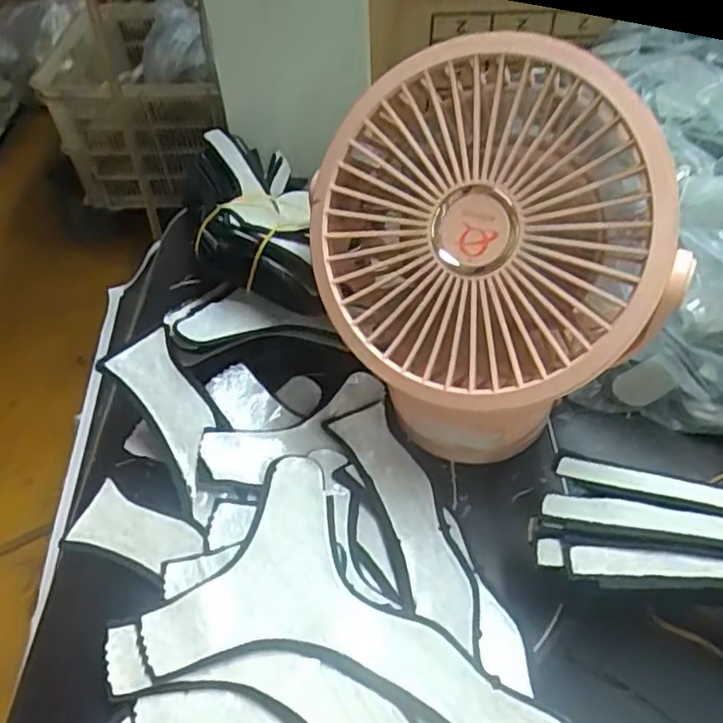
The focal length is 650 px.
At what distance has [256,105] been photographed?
1.637 feet

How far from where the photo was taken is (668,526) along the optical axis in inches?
8.90

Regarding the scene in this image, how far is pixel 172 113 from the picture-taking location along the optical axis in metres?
1.127

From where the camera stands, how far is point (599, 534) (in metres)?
0.233

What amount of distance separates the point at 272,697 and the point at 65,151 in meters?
1.330

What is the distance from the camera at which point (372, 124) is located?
0.244 meters

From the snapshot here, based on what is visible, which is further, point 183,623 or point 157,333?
point 157,333

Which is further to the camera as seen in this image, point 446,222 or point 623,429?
point 623,429

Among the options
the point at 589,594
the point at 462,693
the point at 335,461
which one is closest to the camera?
the point at 462,693

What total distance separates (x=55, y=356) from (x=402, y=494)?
1.227 m

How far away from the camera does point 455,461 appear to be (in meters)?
0.304

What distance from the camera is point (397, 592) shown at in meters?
0.260

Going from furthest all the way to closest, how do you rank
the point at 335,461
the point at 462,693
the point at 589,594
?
the point at 335,461, the point at 589,594, the point at 462,693

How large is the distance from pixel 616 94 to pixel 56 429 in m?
1.187

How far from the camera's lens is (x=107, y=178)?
1.258 meters

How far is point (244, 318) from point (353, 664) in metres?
0.160

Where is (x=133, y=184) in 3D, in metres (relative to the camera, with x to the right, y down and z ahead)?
(-0.432, -0.335, 1.233)

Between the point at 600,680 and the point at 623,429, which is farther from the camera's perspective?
the point at 623,429

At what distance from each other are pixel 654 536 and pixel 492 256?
112 mm

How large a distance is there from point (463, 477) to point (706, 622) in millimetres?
110

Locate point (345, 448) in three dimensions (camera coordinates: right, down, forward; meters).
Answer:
(-0.007, 0.040, 0.298)

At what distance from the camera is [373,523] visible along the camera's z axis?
0.278 m

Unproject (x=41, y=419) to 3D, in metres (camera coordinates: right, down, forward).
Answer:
(-0.590, 0.106, 1.200)
